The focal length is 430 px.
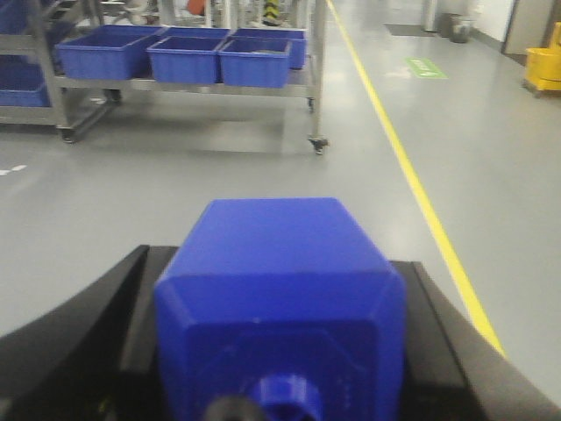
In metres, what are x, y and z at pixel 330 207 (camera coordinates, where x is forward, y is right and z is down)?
(0.112, 0.015, 0.004)

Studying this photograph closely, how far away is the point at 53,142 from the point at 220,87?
1018 mm

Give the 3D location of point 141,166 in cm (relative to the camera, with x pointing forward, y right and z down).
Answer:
(224.0, -66.5, -12.9)

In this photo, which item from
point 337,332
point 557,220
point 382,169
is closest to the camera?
point 337,332

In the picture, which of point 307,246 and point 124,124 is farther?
point 124,124

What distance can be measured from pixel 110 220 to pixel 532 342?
158.2 cm

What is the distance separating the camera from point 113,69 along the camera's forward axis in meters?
2.269

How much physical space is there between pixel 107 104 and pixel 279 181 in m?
1.460

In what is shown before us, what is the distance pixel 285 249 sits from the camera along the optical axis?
8.7 centimetres

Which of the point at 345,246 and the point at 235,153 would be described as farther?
the point at 235,153

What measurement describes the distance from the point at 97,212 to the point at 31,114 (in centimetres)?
98.5

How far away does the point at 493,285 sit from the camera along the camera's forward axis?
1.540 metres

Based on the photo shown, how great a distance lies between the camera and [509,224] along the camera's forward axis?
1865 millimetres

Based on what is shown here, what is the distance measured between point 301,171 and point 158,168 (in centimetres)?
73.6

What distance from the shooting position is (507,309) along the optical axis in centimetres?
144.6

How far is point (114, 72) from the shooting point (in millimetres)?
2277

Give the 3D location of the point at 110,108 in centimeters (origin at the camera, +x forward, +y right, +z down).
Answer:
(292.0, -107.6, -55.7)

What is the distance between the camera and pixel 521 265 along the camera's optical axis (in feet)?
5.354

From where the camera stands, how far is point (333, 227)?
3.82 inches

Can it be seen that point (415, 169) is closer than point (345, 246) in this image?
No

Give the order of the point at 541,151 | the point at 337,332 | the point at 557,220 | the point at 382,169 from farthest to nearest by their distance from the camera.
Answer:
the point at 541,151 → the point at 382,169 → the point at 557,220 → the point at 337,332

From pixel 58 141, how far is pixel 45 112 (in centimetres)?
17.1

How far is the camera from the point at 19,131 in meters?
2.584
